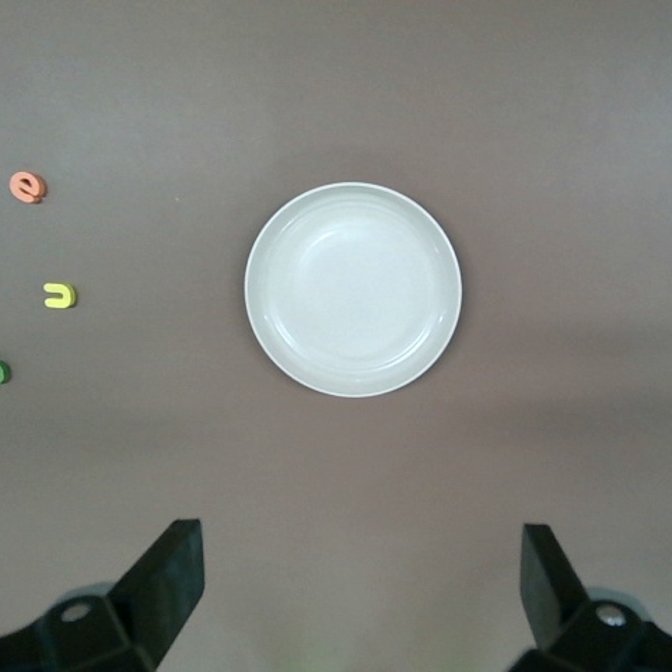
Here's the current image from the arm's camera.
the empty beige plate seen at (x=352, y=289) depth ... 513 mm.
left/right shift for the empty beige plate seen at (x=352, y=289) ... Left by 33 mm.
EE vertical move in image to aim at the empty beige plate seen at (x=352, y=289) ... Up.
